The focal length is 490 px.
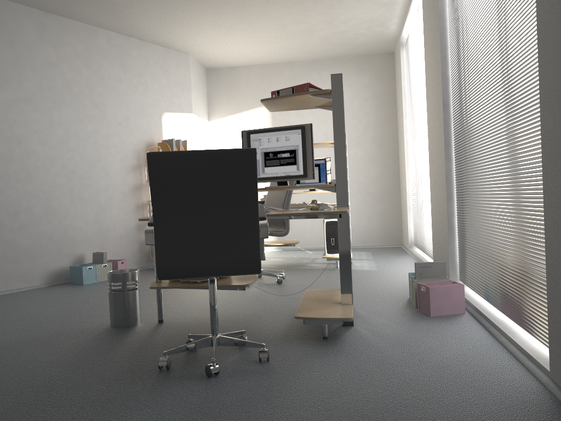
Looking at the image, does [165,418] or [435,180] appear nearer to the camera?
[165,418]

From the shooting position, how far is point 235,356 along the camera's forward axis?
2.55 meters

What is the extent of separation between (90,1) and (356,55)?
3996mm

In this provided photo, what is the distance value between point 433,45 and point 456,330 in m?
2.57

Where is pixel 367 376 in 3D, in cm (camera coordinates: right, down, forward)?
(39, 74, 216)

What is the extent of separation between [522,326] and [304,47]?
548cm

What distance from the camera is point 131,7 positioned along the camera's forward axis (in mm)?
5316

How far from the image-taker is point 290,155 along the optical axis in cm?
330

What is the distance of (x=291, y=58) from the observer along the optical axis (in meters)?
7.55

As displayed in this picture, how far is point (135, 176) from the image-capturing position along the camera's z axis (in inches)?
246

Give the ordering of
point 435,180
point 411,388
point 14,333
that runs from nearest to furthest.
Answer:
point 411,388 < point 14,333 < point 435,180

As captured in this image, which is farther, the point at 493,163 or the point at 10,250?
the point at 10,250

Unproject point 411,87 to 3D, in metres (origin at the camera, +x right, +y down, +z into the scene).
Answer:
(1.67, -1.57, 6.20)

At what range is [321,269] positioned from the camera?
5.46 meters

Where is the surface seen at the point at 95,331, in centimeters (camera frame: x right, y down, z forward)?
(-122, 80, 319)

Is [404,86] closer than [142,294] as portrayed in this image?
No

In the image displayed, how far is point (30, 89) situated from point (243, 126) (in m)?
3.37

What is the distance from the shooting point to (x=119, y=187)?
6046mm

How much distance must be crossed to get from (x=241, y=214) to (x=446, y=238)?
2.35 metres

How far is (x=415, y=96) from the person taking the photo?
5.93m

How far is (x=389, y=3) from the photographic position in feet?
18.2

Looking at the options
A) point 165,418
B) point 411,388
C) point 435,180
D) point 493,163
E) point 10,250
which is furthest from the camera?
point 10,250

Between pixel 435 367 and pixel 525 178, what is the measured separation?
998 mm
